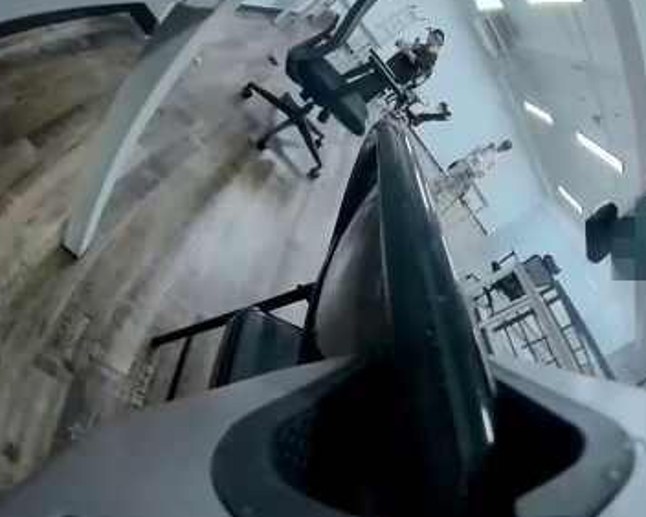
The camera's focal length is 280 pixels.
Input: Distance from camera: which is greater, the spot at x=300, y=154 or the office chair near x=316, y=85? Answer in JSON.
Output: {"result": "spot at x=300, y=154"}
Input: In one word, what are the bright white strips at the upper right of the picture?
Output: Lights
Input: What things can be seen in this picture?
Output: There is an office chair, a wooden-looking floor, white walls, ceiling lights, metal frames and a large dark gripper part in front.
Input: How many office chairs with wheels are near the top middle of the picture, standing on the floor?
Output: There is one wheeled office chair there.
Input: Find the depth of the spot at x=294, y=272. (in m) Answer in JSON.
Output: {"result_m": 1.24}
